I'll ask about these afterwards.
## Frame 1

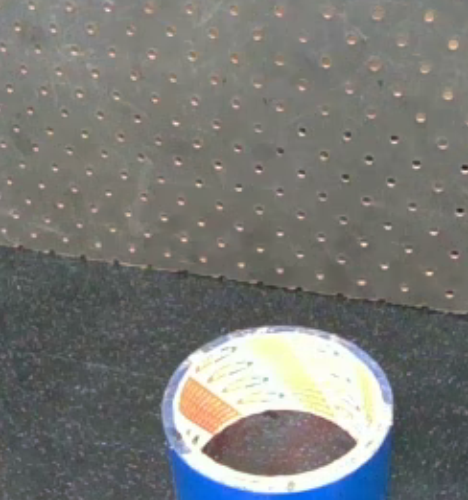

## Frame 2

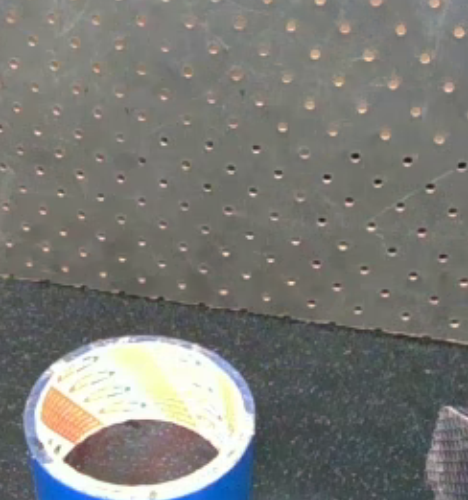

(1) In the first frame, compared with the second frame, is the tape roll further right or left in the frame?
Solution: Right
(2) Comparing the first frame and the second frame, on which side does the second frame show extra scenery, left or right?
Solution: Right
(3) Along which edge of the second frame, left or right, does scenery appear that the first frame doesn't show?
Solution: Right
